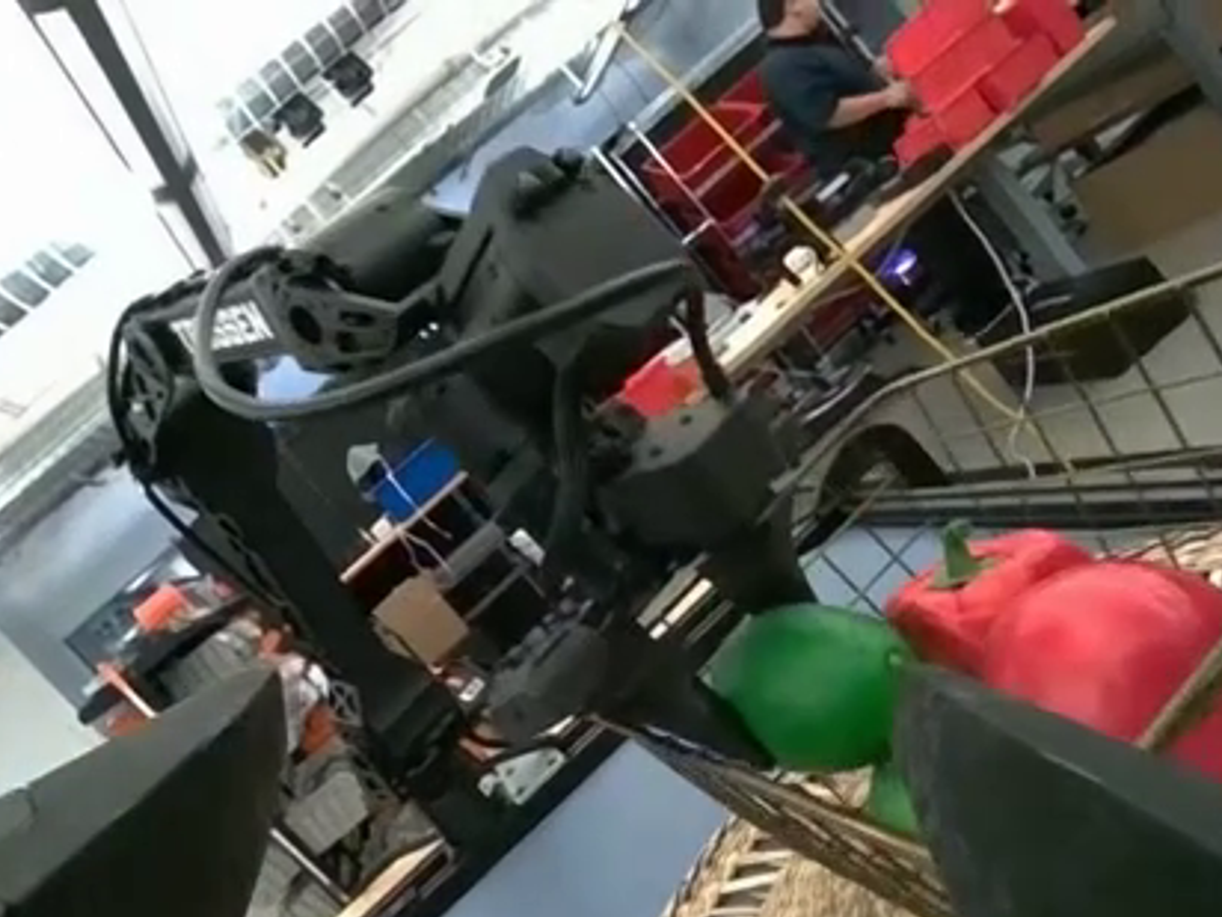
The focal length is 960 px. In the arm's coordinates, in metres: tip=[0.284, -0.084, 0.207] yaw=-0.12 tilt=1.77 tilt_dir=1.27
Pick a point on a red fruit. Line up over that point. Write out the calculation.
Red fruit: at (1098, 642)
Spot straight below the gripper: below the picture
Error right in the picture: about 0.106 m
Error up in the picture: about 0.170 m
Picture right, in the arm's axes = (cos(yaw), sin(yaw)) = (cos(-0.12), sin(-0.12)) = (0.993, -0.120)
Picture up, in the arm's axes = (-sin(yaw), cos(yaw)) = (0.120, 0.993)
Move = error right * picture right + error up * picture up = 0.106 * (0.993, -0.120) + 0.170 * (0.120, 0.993) = (0.126, 0.156) m
Goal = tip + move = (0.284, -0.084) + (0.126, 0.156) = (0.410, 0.072) m
Distance to move = sqrt(0.126^2 + 0.156^2) = 0.201 m
Lined up before moving (within 0.02 m)? 0.201 >= 0.02, so no
